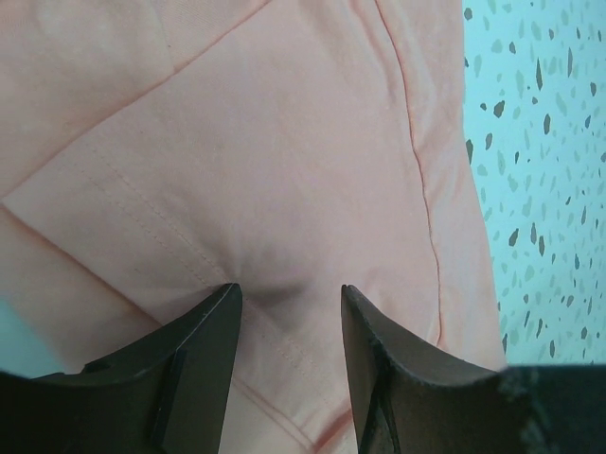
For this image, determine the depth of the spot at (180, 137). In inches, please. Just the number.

5.1

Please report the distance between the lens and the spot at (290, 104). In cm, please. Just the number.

16.1

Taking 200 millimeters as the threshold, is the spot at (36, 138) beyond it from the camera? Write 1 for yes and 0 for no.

0

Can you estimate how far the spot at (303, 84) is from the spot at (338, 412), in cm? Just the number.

16.5

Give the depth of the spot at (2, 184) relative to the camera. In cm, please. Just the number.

10.6

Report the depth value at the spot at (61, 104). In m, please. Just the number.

0.111

